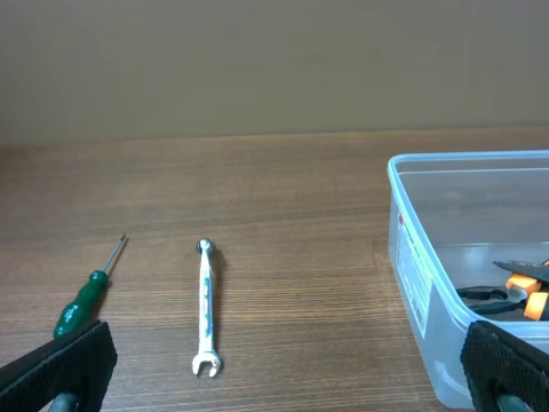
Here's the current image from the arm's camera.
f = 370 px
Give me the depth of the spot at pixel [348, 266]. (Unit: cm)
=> The distance from the camera to the spot at pixel [348, 266] is 34.9 centimetres.
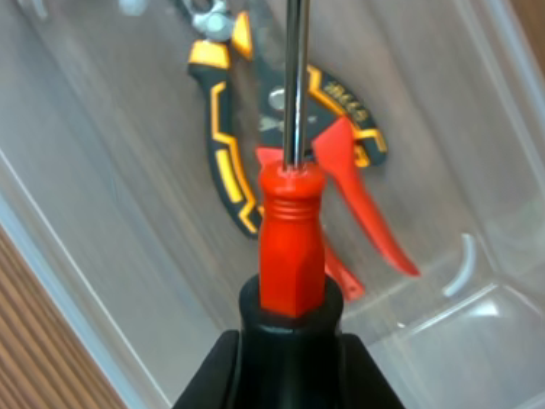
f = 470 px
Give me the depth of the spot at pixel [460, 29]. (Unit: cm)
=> The distance from the camera to the spot at pixel [460, 29] is 24.7 centimetres.
